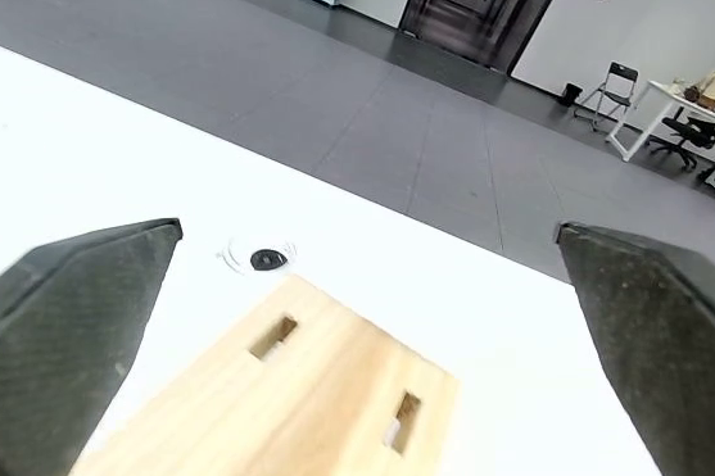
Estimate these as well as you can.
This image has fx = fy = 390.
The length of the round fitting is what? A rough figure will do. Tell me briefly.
Estimated 68 mm.
